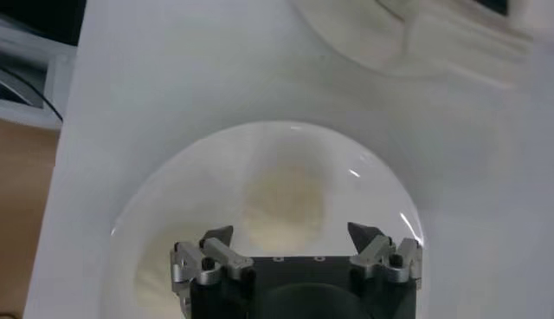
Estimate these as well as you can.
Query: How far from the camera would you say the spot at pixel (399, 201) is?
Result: 0.289 meters
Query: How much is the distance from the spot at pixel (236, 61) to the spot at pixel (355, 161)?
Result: 0.149 meters
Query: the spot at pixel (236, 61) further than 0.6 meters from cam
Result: nope
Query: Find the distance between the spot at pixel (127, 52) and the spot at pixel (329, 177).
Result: 0.218 meters
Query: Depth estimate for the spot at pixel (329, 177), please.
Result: 0.284 meters
